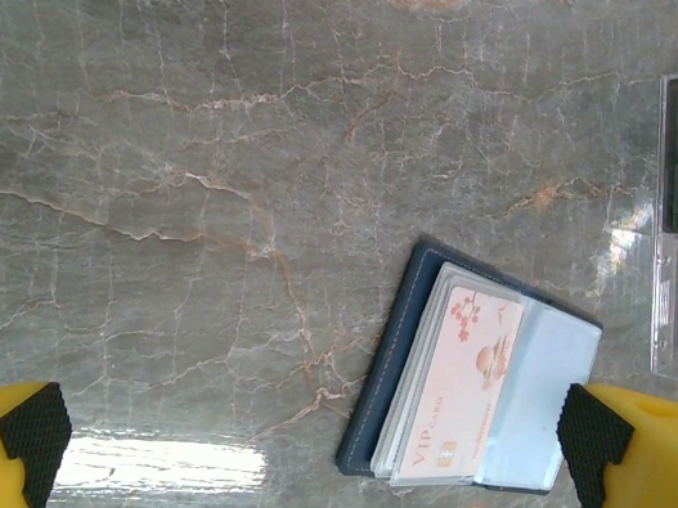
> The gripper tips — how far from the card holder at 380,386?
Approx. 12.8 cm.
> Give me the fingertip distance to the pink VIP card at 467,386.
Approx. 16.1 cm.
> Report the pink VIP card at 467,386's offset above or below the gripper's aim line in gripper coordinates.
Down: 9.8 cm.
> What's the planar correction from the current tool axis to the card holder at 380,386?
Right: 2.8 cm; down: 8.4 cm.
